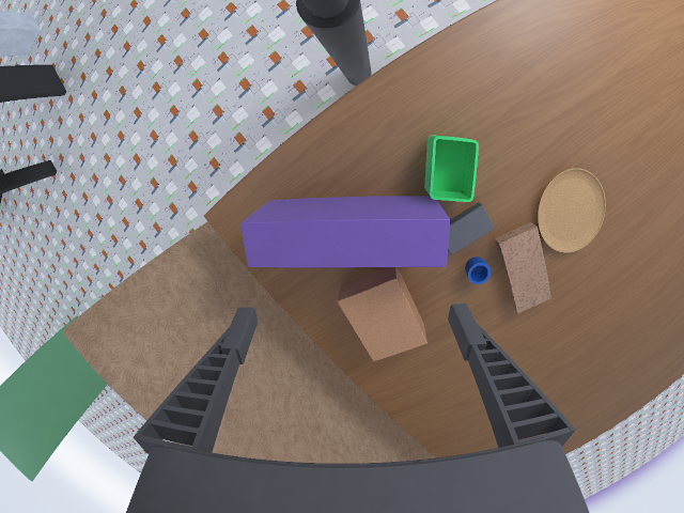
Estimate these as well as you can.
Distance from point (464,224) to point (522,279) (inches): 6
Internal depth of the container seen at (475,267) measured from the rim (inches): 1
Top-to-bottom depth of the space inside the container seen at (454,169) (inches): 2
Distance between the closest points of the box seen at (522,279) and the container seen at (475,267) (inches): 1
